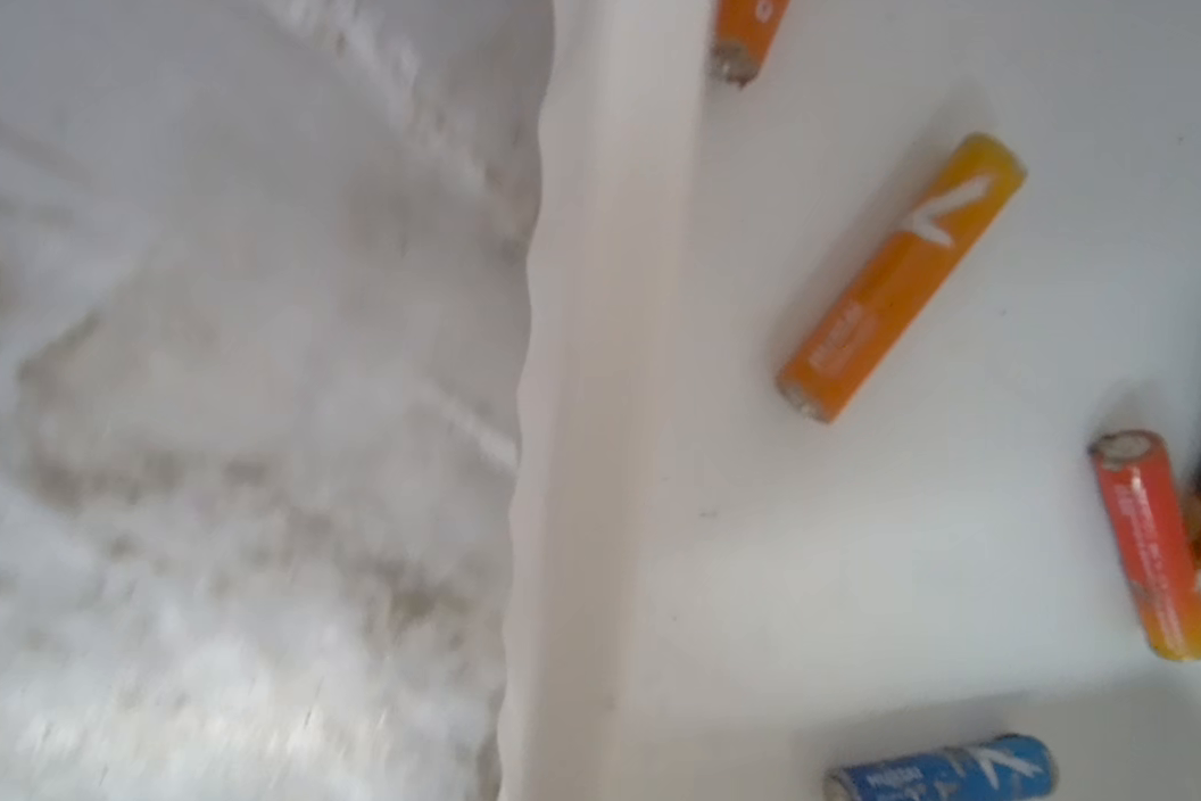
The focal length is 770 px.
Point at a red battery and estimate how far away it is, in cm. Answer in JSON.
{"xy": [1152, 547], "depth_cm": 13.9}
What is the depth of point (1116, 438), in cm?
13.8
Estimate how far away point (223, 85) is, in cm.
12.8
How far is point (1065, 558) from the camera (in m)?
0.145
